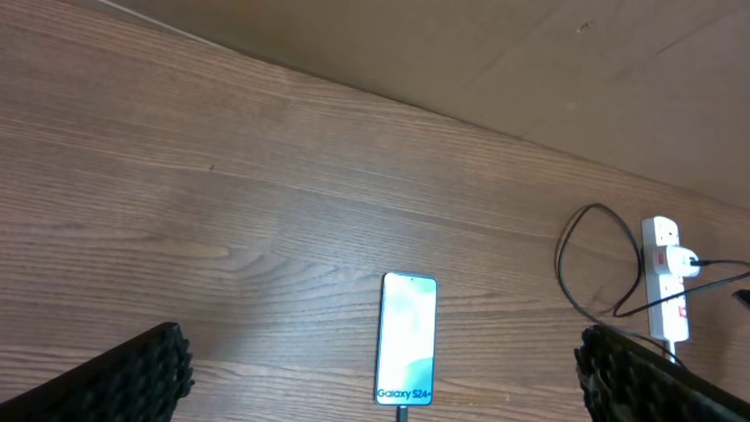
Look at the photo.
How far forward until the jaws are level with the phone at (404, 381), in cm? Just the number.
25.7
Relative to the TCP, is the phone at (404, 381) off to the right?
Yes.
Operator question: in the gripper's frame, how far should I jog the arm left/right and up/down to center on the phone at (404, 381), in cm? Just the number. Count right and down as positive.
[3.6, 32.2]
